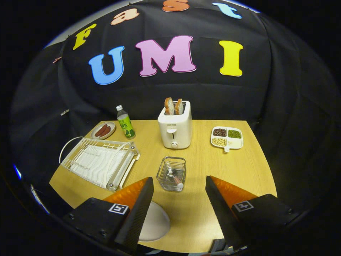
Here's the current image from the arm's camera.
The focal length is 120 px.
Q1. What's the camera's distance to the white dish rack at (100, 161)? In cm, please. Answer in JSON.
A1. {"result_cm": 46.0}

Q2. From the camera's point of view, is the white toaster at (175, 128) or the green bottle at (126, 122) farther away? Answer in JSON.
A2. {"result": "green bottle"}

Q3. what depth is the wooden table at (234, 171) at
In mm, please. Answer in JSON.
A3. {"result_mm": 337}

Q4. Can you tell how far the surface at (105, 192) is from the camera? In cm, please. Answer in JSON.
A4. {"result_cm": 33.0}

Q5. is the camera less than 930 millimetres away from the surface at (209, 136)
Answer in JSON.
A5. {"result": true}

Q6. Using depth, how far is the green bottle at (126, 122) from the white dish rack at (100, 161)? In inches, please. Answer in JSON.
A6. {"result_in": 10.1}

